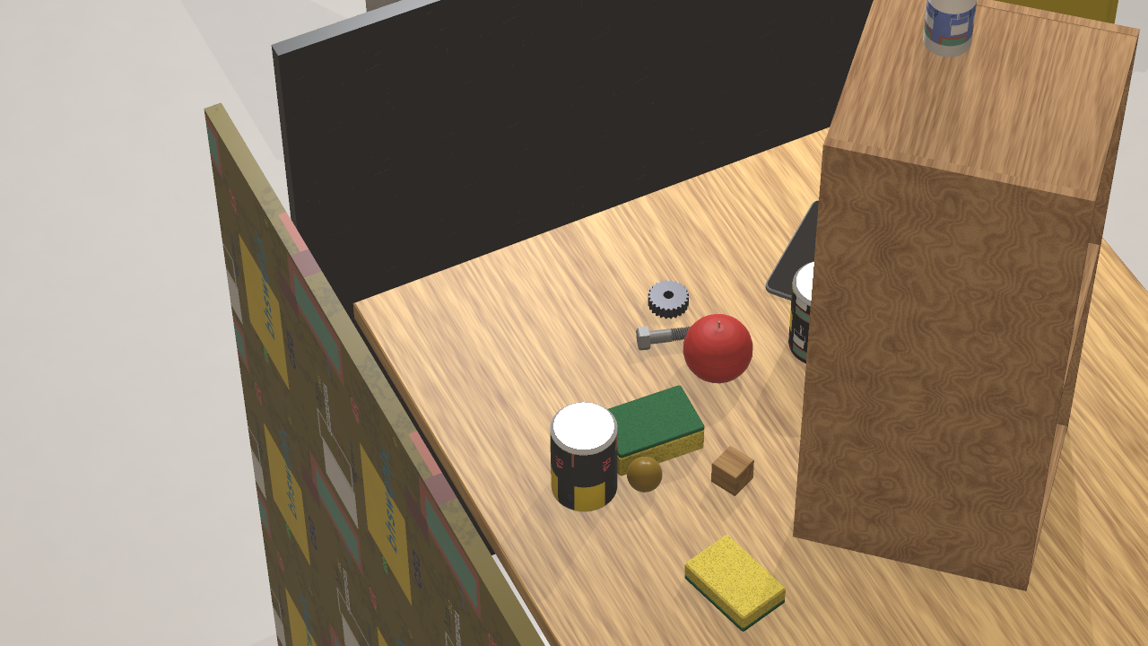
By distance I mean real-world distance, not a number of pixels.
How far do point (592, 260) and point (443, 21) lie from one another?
1.106 feet

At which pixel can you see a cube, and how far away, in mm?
(732, 470), 3430 mm

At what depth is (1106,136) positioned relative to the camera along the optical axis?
9.670 feet

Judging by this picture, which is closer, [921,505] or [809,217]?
[921,505]

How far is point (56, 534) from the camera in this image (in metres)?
4.435

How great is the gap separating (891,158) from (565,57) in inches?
34.68

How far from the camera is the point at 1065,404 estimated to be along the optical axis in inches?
136.61

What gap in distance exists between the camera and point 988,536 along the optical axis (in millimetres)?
3310

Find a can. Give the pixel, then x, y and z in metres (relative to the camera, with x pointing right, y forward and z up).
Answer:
(584, 456), at (0.011, 3.355, -0.145)

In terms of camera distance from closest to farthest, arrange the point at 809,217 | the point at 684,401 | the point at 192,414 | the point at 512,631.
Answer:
the point at 512,631 → the point at 684,401 → the point at 809,217 → the point at 192,414

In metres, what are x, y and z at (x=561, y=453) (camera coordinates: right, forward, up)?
(-0.013, 3.366, -0.142)

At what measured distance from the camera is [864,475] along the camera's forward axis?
3294 mm

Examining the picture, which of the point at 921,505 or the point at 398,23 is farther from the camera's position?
the point at 398,23

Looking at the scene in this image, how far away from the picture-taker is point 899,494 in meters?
3.301

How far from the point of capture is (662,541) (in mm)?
3408

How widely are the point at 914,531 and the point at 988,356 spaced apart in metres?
0.314

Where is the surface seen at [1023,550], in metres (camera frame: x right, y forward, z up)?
(0.482, 3.309, -0.244)

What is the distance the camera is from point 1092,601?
10.994ft

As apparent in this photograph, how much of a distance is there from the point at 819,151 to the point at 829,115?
10.46 inches
